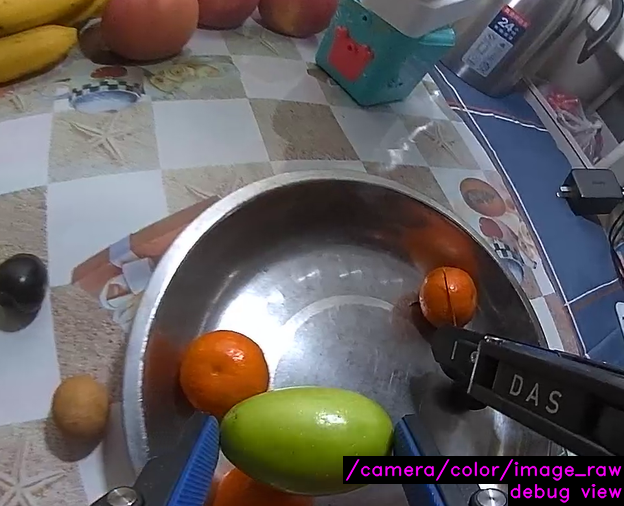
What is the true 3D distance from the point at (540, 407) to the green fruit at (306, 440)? approximately 6.5 cm
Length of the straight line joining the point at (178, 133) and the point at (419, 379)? approximately 20.6 cm
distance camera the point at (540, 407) approximately 8.1 cm
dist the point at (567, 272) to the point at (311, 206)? approximately 27.2 cm
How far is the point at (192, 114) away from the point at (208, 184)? approximately 6.1 cm
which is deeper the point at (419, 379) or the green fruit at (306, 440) the point at (419, 379)
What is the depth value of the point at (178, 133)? approximately 23.2 cm
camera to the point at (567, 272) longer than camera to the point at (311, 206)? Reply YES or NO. YES
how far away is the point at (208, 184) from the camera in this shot approximately 22.2 cm
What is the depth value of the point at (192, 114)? approximately 24.5 cm
